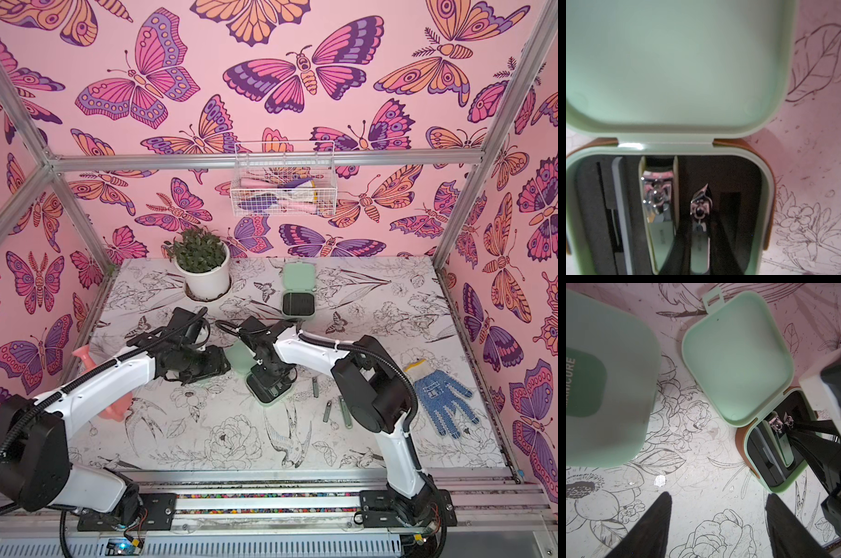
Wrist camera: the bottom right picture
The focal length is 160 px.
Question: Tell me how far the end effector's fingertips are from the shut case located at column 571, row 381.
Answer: 11.9 centimetres

